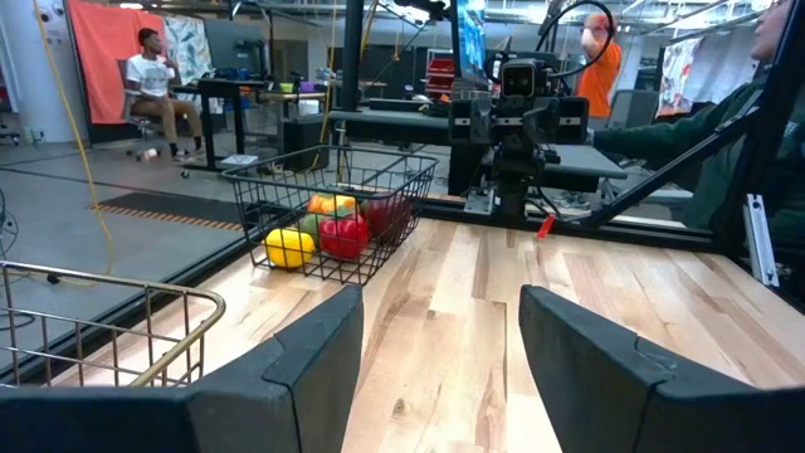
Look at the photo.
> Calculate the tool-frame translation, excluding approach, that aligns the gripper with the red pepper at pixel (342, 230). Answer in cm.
9.6 cm left and 13.1 cm down
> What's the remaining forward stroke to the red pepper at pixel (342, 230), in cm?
41.5 cm
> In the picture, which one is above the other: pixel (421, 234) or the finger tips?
pixel (421, 234)
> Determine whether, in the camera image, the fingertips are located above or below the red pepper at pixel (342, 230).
below
